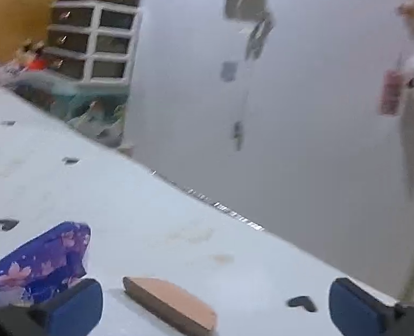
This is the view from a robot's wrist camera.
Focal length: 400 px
please estimate depth for the wrapper at pixel <38, 262>
Measure in cm. Reply in plain English.
The camera is 24.9cm from the wrapper at pixel <38, 262>.
Work out which of the point at <217, 51> and the point at <408, 40> is closer to the camera. Reply in plain English.
Pretty sure it's the point at <408, 40>.
How far is the wrapper at pixel <38, 262> to the point at <252, 56> in cm? Reply in plain English.
95.4cm or so.
The point at <292, 231> — depth in cm? Reply in plain English.
Its depth is about 106.3cm.
